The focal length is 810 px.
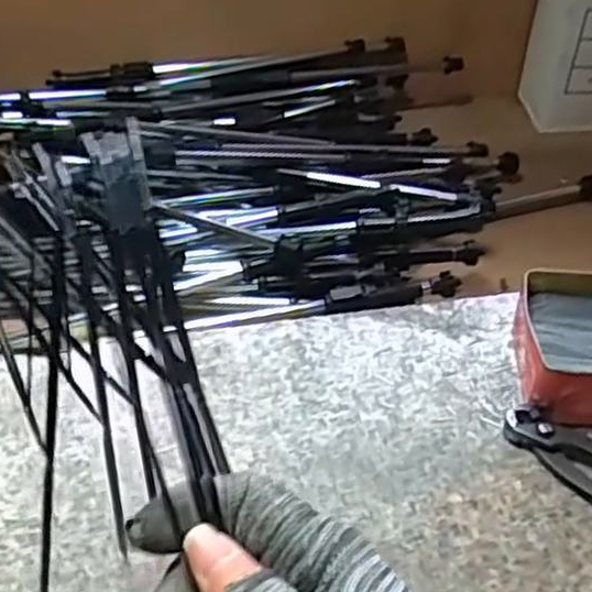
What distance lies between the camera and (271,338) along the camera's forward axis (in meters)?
0.565

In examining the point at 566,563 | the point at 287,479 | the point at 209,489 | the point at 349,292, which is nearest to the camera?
the point at 209,489

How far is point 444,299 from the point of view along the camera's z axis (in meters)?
0.598

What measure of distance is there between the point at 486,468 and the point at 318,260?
21.3cm

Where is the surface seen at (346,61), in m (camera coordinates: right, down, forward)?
(0.049, -0.218, 0.793)

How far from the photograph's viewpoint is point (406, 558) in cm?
42.9

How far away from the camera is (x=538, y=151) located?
79.3 centimetres

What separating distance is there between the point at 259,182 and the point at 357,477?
0.296 meters

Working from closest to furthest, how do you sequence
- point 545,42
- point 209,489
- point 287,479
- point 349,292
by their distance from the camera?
point 209,489 < point 287,479 < point 349,292 < point 545,42

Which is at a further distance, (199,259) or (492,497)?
(199,259)

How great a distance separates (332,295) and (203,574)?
0.364 metres

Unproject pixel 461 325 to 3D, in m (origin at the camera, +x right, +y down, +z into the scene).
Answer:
(0.118, 0.021, 0.574)

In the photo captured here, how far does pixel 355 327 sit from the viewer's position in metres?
0.572

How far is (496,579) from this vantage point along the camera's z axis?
16.51 inches

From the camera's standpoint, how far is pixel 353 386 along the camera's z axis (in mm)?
528

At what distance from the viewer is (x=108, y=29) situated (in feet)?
2.782

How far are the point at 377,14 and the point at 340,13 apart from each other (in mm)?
39

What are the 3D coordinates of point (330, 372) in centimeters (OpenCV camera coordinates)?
(2.3, 5.1, 53.9)

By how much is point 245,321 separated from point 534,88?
41.5cm

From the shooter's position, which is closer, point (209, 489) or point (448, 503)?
point (209, 489)

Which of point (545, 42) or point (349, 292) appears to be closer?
point (349, 292)

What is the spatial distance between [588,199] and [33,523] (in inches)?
21.10

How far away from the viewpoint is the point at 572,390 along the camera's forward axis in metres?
0.483
